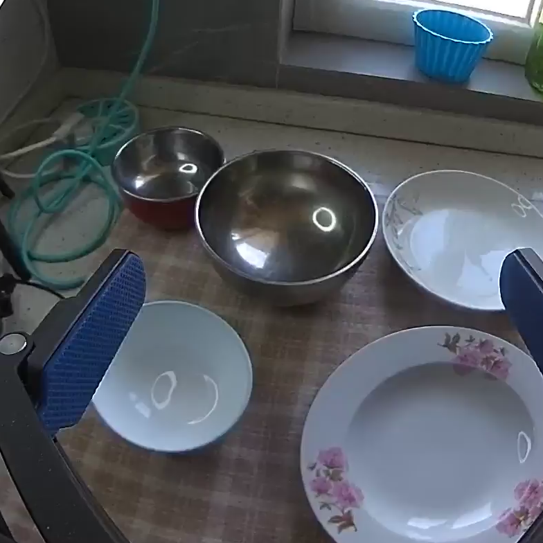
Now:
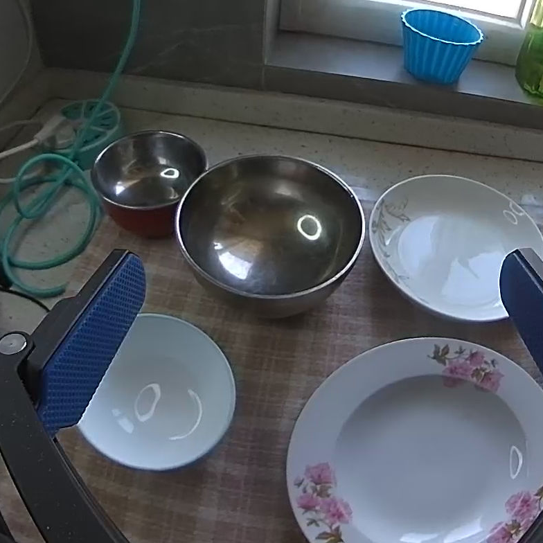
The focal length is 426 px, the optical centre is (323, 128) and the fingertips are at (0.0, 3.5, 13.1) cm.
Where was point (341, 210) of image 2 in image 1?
[355, 203]
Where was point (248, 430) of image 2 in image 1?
[263, 416]
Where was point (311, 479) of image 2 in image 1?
[324, 463]
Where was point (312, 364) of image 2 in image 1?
[325, 352]
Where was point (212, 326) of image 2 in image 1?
[229, 315]
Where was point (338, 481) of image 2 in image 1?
[349, 466]
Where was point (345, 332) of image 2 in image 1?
[357, 321]
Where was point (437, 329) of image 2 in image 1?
[448, 318]
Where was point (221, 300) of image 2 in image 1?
[237, 289]
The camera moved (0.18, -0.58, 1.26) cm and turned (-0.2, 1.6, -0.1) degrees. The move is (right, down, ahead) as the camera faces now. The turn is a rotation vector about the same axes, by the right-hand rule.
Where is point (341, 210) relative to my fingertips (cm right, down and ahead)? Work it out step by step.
Match in image 1: (355, 203)
Lens distortion: small
Corrected for the turn = (355, 203) rotated by (0.2, -1.6, 0.1) degrees = (343, 201)
Shift in y = 201 - 210 = -9 px, too small to triangulate
Depth by eye ~ 34.9 cm
Right of the camera = (x - centre x) * depth / focal length = (341 - 323) * 34.9 / 426 = 1.5 cm
Down from the camera = (y - centre y) * depth / focal length = (210 - 128) * 34.9 / 426 = 6.7 cm
From the fingertips = (right, down, depth) - fingertips = (1.5, 6.7, 34.9) - (0.0, 3.5, 13.1) = (1.5, 3.2, 21.8) cm
Between the fingers? no
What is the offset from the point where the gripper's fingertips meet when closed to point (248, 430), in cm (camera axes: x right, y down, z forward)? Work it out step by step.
Match in image 1: (263, 416)
Lens distortion: too large to triangulate
Depth by eye ~ 24.5 cm
Right of the camera ~ -5.3 cm
Down from the camera ~ 21.6 cm
From the fingertips = (right, down, depth) - fingertips = (-5.3, 21.6, 24.5) - (0.0, 3.5, 13.1) = (-5.3, 18.1, 11.4) cm
Between the fingers? no
